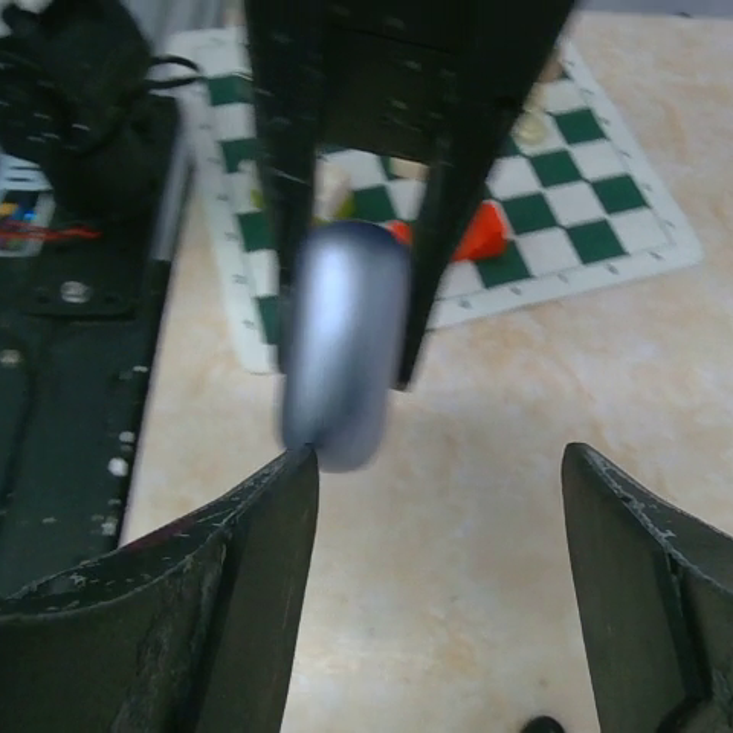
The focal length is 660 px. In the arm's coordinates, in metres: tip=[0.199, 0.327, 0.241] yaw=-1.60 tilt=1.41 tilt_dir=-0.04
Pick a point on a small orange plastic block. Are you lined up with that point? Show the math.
Small orange plastic block: at (487, 240)
Spot straight below the gripper: (401, 632)
Offset right in the image ≈ 0.047 m
Offset up in the image ≈ 0.247 m
Image right, in the arm's axes = (cos(yaw), sin(yaw)) = (cos(-1.60), sin(-1.60)) = (-0.029, -1.000)
Image up, in the arm's axes = (-sin(yaw), cos(yaw)) = (1.000, -0.029)
Move = offset right × image right + offset up × image up = 0.047 × (-0.029, -1.000) + 0.247 × (1.000, -0.029) = (0.246, -0.054) m
New position = tip + move = (0.199, 0.327) + (0.246, -0.054) = (0.445, 0.273) m
Distance to move = √(0.246² + (-0.054)²) = 0.252 m
Lined up (within 0.02 m)? 0.252 ≥ 0.02, so no
